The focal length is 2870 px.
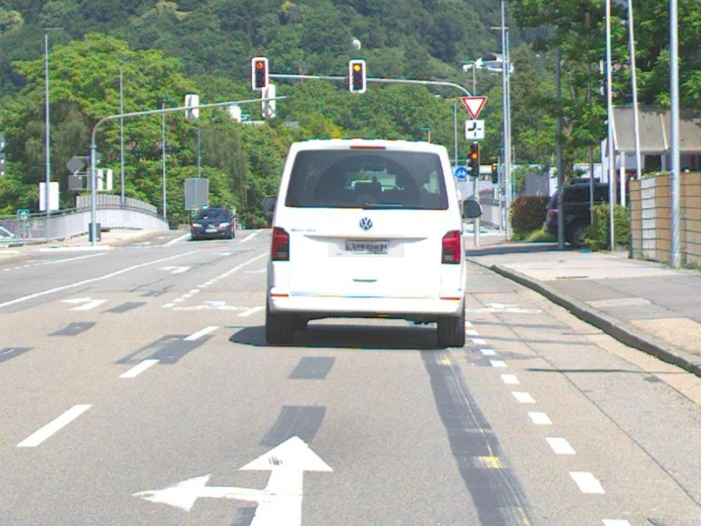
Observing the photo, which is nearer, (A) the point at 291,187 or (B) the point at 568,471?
(B) the point at 568,471

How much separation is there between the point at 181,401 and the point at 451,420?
228 centimetres

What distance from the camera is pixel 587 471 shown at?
1640 cm

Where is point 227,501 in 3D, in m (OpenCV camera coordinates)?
(-0.62, 1.21, 14.69)

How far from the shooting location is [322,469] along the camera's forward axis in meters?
16.4

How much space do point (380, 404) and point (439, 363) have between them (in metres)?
5.93

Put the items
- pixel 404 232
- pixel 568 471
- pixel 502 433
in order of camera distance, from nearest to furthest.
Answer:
pixel 568 471
pixel 502 433
pixel 404 232

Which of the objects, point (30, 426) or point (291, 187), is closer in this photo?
point (30, 426)

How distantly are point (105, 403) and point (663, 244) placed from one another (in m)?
39.0

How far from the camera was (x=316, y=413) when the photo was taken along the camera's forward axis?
20.4m

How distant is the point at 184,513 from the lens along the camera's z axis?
47.0ft

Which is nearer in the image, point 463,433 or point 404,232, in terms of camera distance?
point 463,433

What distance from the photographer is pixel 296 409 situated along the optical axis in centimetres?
2069

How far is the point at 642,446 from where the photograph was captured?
1835 cm

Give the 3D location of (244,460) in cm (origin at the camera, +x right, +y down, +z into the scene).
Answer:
(-62, 114, 1683)

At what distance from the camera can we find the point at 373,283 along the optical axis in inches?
1031

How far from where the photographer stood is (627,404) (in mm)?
21946

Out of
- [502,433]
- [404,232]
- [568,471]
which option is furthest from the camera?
[404,232]

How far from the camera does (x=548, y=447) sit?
18.0 metres

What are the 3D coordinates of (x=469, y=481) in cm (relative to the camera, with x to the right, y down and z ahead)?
(65, 119, 1575)

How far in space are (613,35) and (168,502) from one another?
200 feet

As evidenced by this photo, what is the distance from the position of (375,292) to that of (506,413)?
5562 millimetres

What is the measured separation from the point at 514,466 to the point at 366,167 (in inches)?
391
